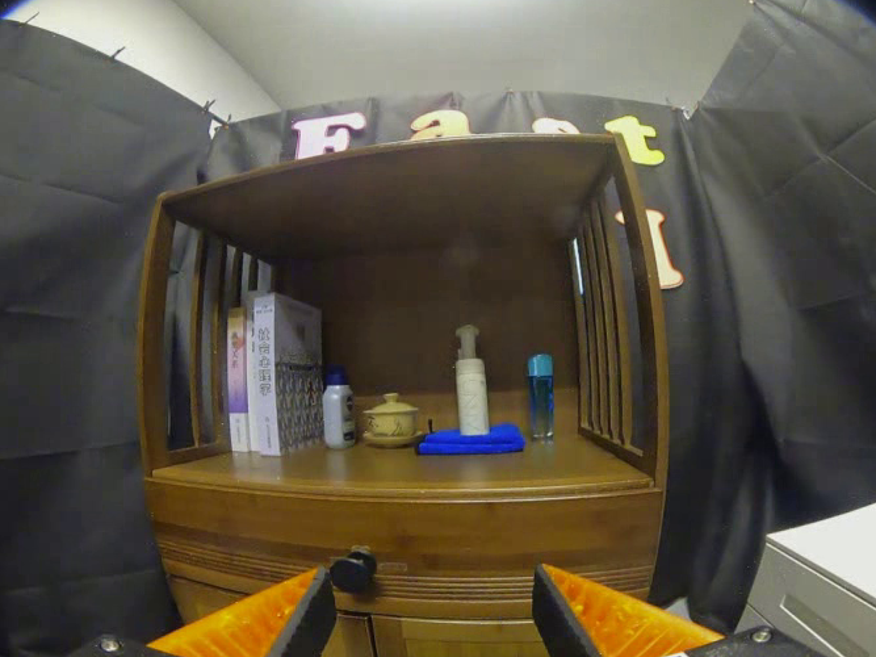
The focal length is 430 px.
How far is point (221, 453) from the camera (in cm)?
54.7
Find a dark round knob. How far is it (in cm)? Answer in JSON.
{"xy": [356, 566], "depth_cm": 33.9}
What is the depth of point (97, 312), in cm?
80.9
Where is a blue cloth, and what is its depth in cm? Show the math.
Location: (502, 442)
Endpoints: (420, 442), (521, 437)
Size in pixels = sqrt((521 - 420)**2 + (442 - 437)**2) = 101 px
Physical size ~ 13.0 cm
Depth = focal length * physical size / size in pixels = 430 * 13.0 / 101 = 55.3 cm
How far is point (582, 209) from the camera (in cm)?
51.2
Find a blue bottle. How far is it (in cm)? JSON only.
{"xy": [537, 359], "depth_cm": 59.7}
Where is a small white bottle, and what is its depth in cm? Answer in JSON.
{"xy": [339, 396], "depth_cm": 60.3}
